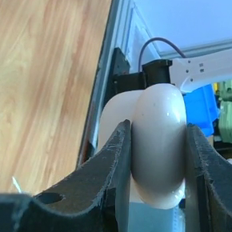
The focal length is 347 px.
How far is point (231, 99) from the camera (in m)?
4.483
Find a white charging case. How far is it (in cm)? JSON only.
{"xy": [160, 145], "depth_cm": 13.4}
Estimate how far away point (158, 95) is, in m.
0.143
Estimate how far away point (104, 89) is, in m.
0.688
